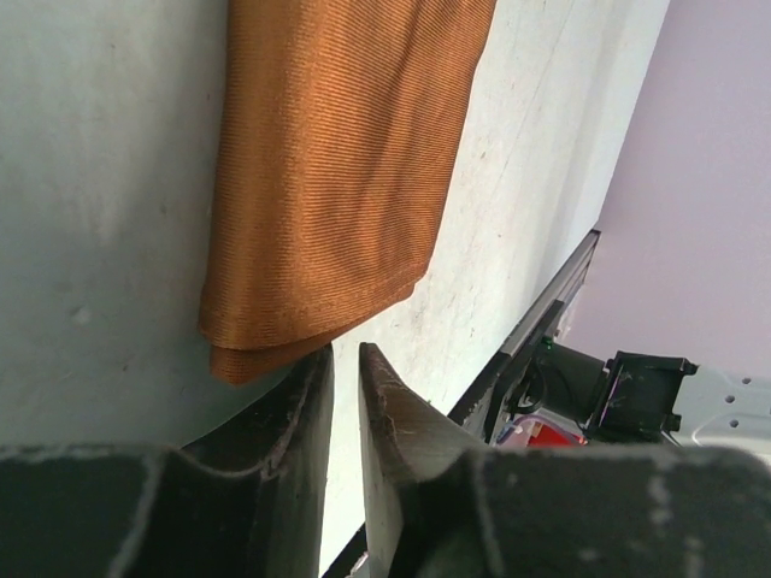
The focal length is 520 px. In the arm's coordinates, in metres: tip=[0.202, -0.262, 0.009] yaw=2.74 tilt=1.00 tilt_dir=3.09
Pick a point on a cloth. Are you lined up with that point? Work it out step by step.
Cloth: at (334, 180)
Spot straight below the gripper: (322, 346)
Gap right in the picture ≈ -0.017 m, after correcting for the viewing angle (in raw pixels, the point is right of the landing spot)
Gap up in the picture ≈ 0.060 m
Picture right, in the arm's axes = (cos(yaw), sin(yaw)) = (cos(2.74), sin(2.74)) = (-0.920, 0.391)
Picture up, in the arm's axes = (-sin(yaw), cos(yaw)) = (-0.391, -0.920)
Move = gap right × picture right + gap up × picture up = -0.017 × (-0.920, 0.391) + 0.060 × (-0.391, -0.920) = (-0.008, -0.062) m
Goal = tip + move = (0.202, -0.262) + (-0.008, -0.062) = (0.194, -0.324) m
Length of the move = √((-0.008)² + (-0.062)²) = 0.063 m
Lined up (within 0.02 m)? 0.063 ≥ 0.02, so no
